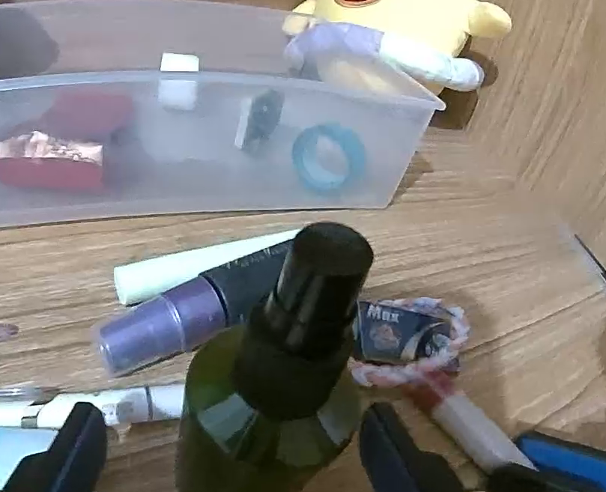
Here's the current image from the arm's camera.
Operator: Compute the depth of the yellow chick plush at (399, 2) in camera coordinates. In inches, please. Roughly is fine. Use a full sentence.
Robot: From the lens, the yellow chick plush at (399, 2) is about 13 in away.
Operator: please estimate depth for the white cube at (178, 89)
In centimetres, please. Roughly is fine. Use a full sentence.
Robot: The camera is separated from the white cube at (178, 89) by 17 cm.
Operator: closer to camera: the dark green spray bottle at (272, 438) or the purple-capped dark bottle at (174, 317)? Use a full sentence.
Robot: Weighing the dark green spray bottle at (272, 438) against the purple-capped dark bottle at (174, 317) for camera distance, the nearer is the dark green spray bottle.
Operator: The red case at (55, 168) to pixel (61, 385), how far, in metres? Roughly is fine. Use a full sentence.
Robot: Measured in 3D, the distance from the red case at (55, 168) to pixel (61, 385) is 0.09 m.
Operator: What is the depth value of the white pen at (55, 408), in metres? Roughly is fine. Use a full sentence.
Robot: The distance from the camera to the white pen at (55, 408) is 0.12 m.
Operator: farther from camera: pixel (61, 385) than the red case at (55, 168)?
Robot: No
